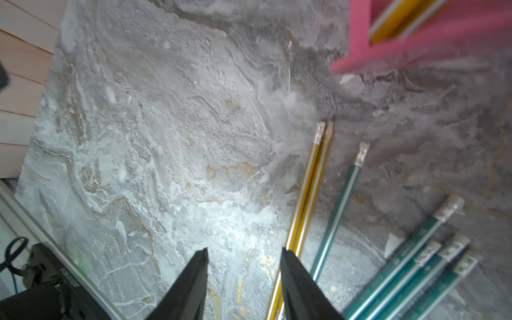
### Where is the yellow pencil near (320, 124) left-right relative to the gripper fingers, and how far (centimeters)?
To be in line with the yellow pencil near (320, 124), the fingertips should slide 6.7 cm right.

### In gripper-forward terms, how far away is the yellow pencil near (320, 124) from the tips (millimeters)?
In the pointing direction, the distance still to close between the jaws and the yellow pencil near (320, 124) is 96 mm.

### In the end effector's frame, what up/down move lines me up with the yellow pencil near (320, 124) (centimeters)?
The up/down offset of the yellow pencil near (320, 124) from the tool axis, in the end effector's frame, is 4.0 cm up.

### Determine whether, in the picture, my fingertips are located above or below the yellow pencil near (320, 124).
The fingertips appear below the yellow pencil near (320, 124) in the picture.

